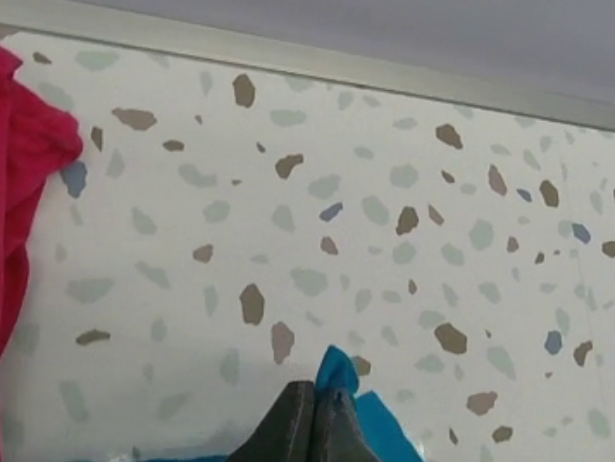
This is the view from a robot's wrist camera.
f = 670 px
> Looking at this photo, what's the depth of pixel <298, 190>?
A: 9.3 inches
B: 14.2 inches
B
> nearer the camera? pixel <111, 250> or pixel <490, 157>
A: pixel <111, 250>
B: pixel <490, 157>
A
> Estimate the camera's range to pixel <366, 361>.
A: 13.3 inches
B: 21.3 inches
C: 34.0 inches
A
